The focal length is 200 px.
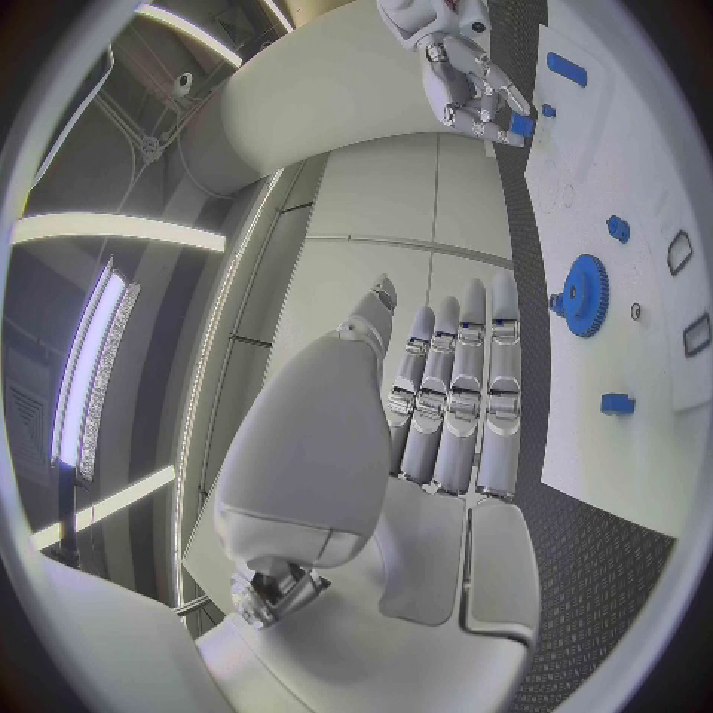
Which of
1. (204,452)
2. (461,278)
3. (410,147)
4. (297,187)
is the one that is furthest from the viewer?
(297,187)

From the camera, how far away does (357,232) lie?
1.092 metres

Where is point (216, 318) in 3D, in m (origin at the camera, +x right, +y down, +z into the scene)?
(-1.207, -0.276, 1.445)

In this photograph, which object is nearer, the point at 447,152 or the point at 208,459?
the point at 447,152

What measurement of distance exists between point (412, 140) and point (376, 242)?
804mm

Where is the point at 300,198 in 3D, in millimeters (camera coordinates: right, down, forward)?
(-597, -1326, 1777)

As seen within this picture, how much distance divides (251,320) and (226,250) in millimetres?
550

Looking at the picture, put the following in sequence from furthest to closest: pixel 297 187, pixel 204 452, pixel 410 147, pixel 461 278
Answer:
pixel 297 187, pixel 204 452, pixel 410 147, pixel 461 278

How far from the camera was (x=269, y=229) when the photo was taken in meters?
1.806

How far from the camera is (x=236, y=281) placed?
1.585 metres

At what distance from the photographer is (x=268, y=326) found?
5.166 ft

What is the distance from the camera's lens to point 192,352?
1289mm

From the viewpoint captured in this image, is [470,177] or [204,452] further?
[204,452]

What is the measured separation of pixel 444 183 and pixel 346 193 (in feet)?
2.065

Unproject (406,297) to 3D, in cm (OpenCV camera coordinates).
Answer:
(23.0, -24.0, 94.8)

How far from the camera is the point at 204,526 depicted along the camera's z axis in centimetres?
70.5

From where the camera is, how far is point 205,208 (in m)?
1.419

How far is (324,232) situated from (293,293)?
1.203 feet

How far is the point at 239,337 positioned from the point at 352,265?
1.231 meters

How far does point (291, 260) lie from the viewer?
1612mm

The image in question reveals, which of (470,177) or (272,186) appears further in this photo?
(272,186)

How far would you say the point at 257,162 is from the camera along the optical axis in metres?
1.268

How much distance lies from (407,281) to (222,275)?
146.1 centimetres
